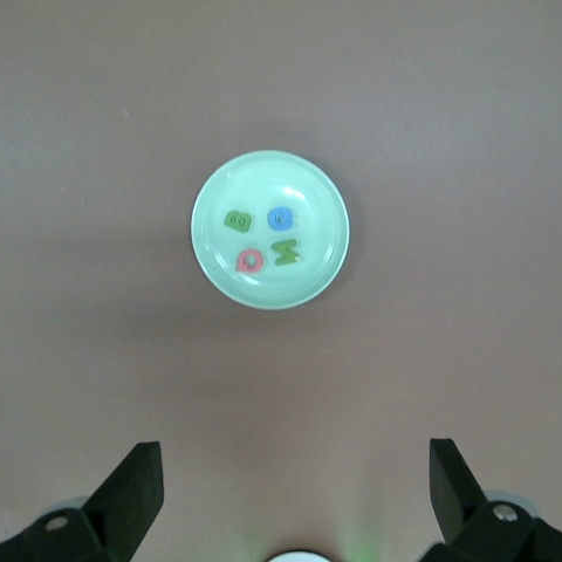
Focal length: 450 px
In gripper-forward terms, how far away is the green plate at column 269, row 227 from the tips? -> 43.7 cm.
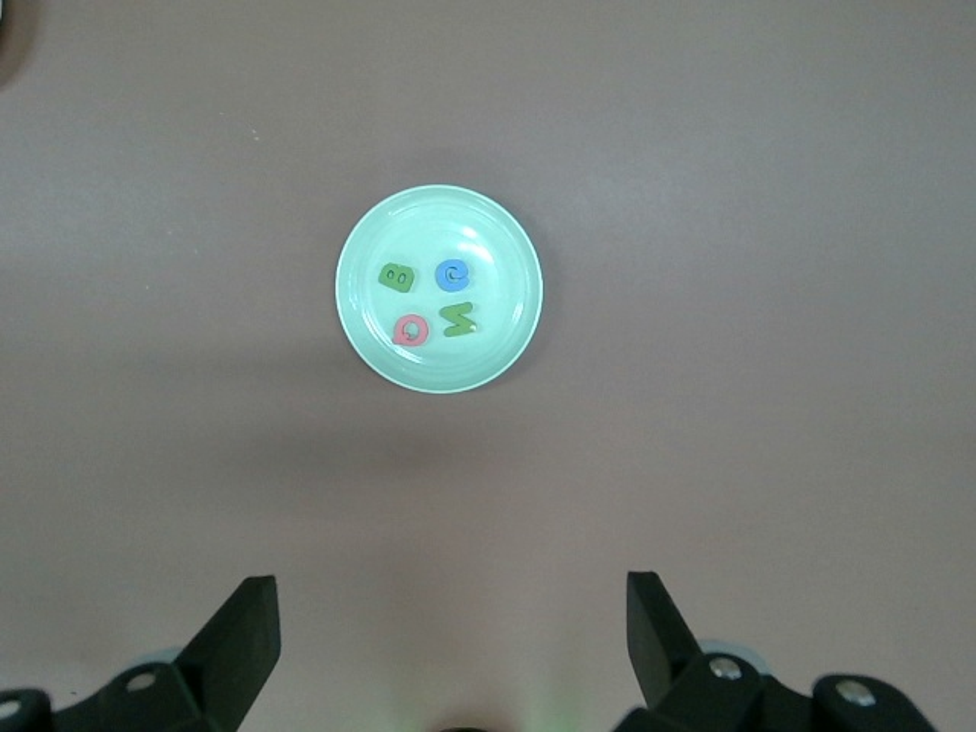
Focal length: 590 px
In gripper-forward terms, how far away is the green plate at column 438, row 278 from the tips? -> 43.4 cm.
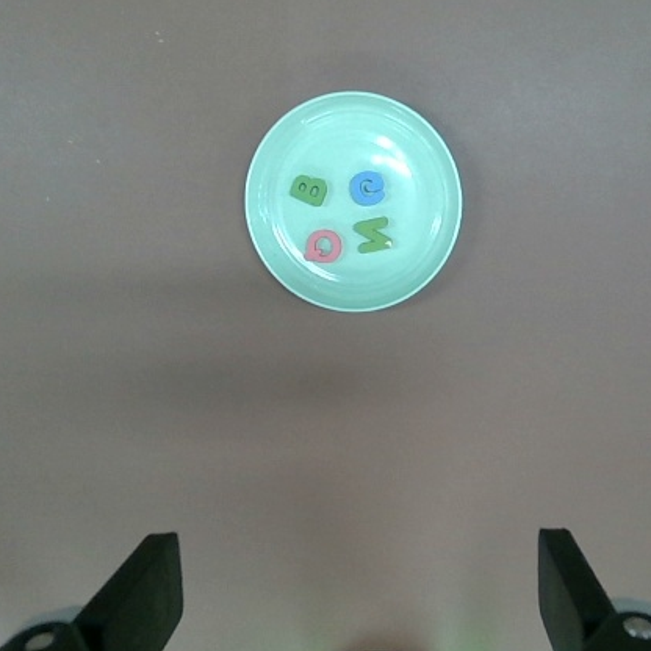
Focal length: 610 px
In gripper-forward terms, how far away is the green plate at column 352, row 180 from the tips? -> 42.3 cm.
